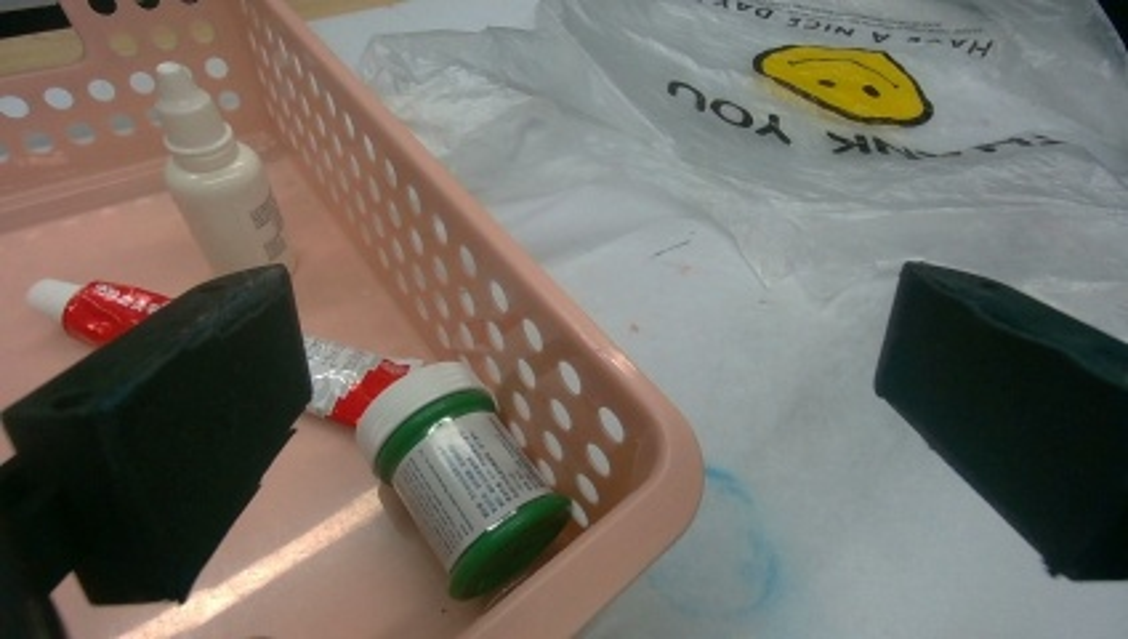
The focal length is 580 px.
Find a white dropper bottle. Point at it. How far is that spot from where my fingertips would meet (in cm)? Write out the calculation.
Where the fingertips would meet: pixel (589, 295), depth ≈ 10.8 cm
White dropper bottle: pixel (216, 182), depth ≈ 19.0 cm
Ahead = object depth - fingertip depth = 19.0 - 10.8 = 8.2 cm
Right of the fingertips ≈ -12.0 cm
Down from the fingertips ≈ -4.1 cm
Total distance = √(ahead² + right² + down²) = √(8.2² + (-12.0)² + (-4.1)²) = 15.1 cm
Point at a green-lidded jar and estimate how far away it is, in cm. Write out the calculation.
Location: (440, 448)
Edge pixels: (407, 509), (514, 444)
Size in pixels = √((514 - 407)² + (509 - 444)²) = 125 px
Real size ≈ 3.3 cm
Depth = focal length · real size / size in pixels = 580 · 3.3 / 125 = 15.3 cm
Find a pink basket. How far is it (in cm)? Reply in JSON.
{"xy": [421, 286], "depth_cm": 19.5}
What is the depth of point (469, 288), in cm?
16.1
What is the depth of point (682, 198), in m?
0.293
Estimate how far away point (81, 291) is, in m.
0.195
